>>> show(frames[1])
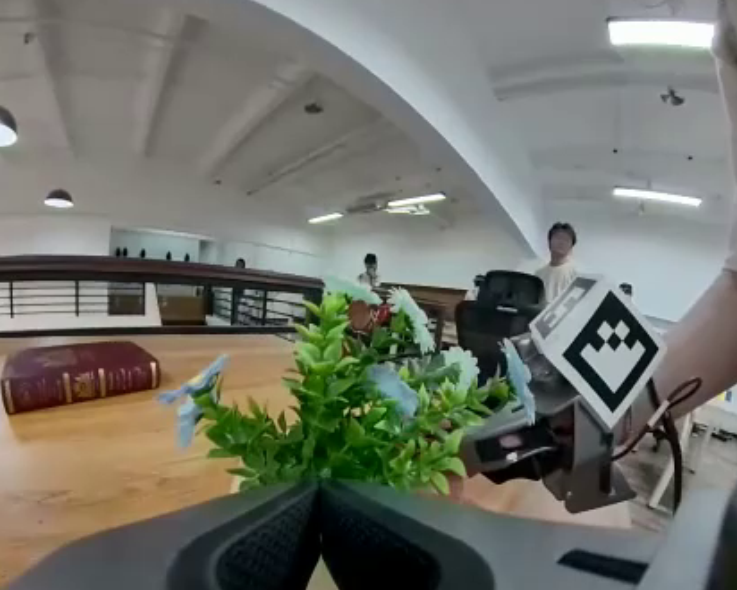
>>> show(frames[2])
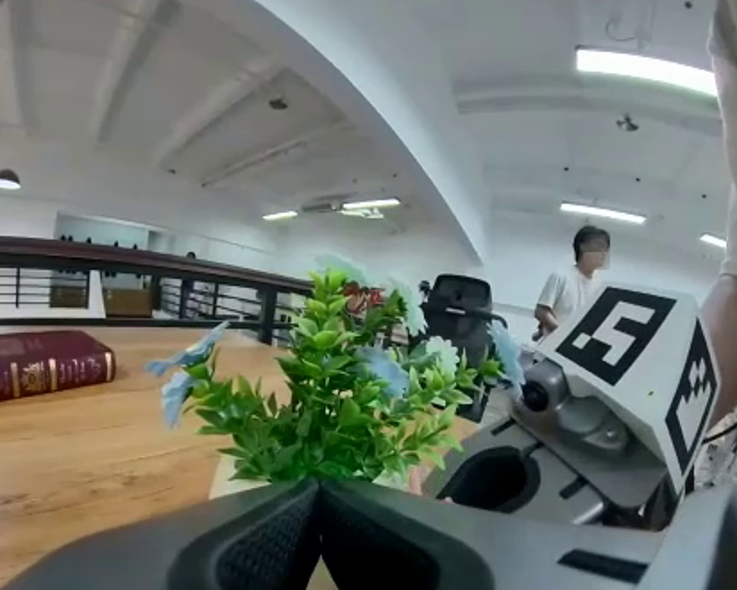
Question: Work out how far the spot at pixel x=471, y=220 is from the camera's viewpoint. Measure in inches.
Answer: 148.7 inches.

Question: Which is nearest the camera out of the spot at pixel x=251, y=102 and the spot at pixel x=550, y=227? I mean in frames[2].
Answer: The spot at pixel x=251, y=102.

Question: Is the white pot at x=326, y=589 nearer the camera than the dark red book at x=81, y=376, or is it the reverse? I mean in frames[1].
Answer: The white pot.

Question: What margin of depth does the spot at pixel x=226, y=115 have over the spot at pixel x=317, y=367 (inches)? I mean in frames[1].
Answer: 122.7 inches.

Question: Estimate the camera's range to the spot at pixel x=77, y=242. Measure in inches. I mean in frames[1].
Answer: 132.9 inches.

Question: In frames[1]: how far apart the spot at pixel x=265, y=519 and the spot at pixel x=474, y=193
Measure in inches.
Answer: 121.2 inches.

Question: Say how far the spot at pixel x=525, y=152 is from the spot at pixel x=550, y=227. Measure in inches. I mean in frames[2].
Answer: 65.5 inches.

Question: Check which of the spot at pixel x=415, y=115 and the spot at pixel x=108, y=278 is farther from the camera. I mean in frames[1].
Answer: The spot at pixel x=415, y=115.

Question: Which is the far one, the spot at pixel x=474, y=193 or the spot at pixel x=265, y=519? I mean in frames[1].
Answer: The spot at pixel x=474, y=193.

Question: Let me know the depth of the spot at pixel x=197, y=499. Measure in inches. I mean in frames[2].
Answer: 5.2 inches.

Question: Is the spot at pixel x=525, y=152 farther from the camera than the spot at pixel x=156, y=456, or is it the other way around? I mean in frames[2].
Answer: The spot at pixel x=525, y=152.

